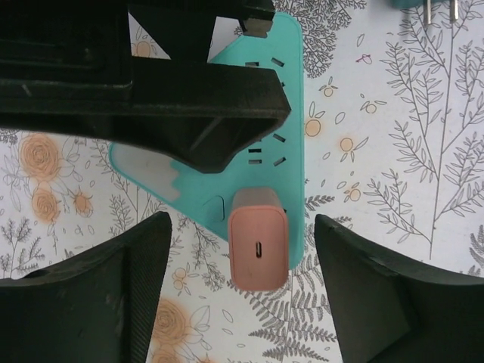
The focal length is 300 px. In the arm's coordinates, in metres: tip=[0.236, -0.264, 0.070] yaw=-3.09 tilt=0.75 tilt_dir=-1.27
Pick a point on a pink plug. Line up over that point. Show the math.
Pink plug: at (259, 242)
Going straight down, the gripper lands at: (241, 219)
Error right in the picture ≈ 0.011 m
Error up in the picture ≈ -0.007 m
Picture right, in the arm's axes = (cos(yaw), sin(yaw)) = (cos(-3.09), sin(-3.09)) = (-0.999, -0.052)
Picture up, in the arm's axes = (-sin(yaw), cos(yaw)) = (0.052, -0.999)
Move = error right × picture right + error up × picture up = 0.011 × (-0.999, -0.052) + (-0.007) × (0.052, -0.999) = (-0.011, 0.006) m
New position = tip + move = (0.236, -0.264) + (-0.011, 0.006) = (0.225, -0.258) m
Distance to move = √((-0.011)² + 0.006²) = 0.013 m
Lined up already (within 0.02 m)? 0.013 < 0.02, so yes
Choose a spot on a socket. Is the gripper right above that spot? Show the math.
Socket: at (295, 136)
Going straight down, the gripper lands at: (241, 219)
Error right in the picture ≈ 0.023 m
Error up in the picture ≈ 0.041 m
Picture right, in the arm's axes = (cos(yaw), sin(yaw)) = (cos(-3.09), sin(-3.09)) = (-0.999, -0.052)
Picture up, in the arm's axes = (-sin(yaw), cos(yaw)) = (0.052, -0.999)
Move = error right × picture right + error up × picture up = 0.023 × (-0.999, -0.052) + 0.041 × (0.052, -0.999) = (-0.021, -0.042) m
New position = tip + move = (0.236, -0.264) + (-0.021, -0.042) = (0.215, -0.306) m
Distance to move = √((-0.021)² + (-0.042)²) = 0.047 m
Lined up (within 0.02 m)? 0.047 ≥ 0.02, so no
